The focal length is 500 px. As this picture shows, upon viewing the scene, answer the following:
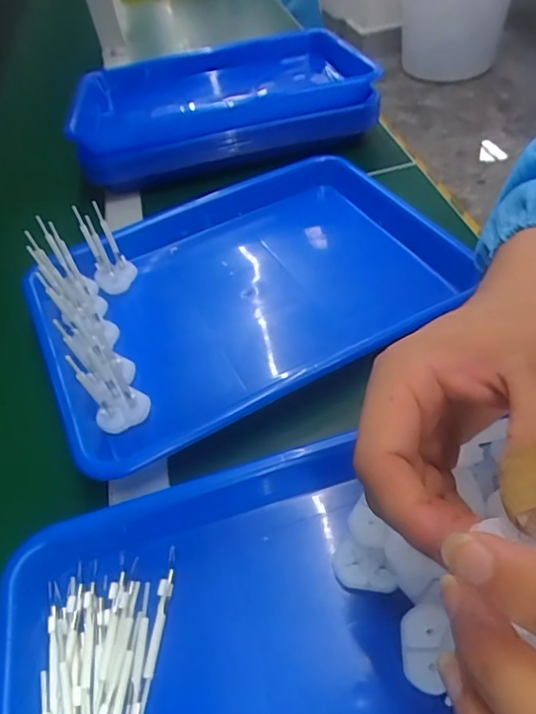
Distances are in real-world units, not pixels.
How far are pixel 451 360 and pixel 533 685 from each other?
111 millimetres

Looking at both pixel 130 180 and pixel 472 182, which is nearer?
pixel 130 180

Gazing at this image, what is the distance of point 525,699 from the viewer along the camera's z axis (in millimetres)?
117

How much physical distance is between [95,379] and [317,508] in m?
0.184

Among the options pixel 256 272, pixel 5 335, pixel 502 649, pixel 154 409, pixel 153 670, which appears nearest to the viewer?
pixel 502 649

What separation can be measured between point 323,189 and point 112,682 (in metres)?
0.454

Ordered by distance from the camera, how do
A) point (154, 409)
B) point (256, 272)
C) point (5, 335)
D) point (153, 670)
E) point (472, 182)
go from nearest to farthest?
point (153, 670) → point (154, 409) → point (256, 272) → point (5, 335) → point (472, 182)

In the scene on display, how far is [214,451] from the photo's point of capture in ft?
1.152

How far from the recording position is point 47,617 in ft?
0.906

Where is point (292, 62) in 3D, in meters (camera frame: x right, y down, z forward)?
(0.034, -0.402, 0.683)

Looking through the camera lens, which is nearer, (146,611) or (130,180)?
(146,611)

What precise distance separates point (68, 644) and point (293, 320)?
0.864 feet

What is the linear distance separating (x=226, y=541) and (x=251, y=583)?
0.093 feet

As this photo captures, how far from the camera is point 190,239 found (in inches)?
18.96

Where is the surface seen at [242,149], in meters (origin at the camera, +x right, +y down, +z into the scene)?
(-0.027, -0.220, 0.531)

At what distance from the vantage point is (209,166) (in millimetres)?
540

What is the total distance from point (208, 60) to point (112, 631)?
65.0 cm

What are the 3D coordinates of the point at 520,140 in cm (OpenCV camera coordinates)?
(105.0, -89.9, 207.4)

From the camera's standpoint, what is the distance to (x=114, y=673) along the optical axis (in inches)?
9.88

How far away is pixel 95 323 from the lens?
1.302 feet

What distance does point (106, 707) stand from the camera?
240 mm

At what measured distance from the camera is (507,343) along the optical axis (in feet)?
0.649

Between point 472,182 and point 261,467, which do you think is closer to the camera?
point 261,467
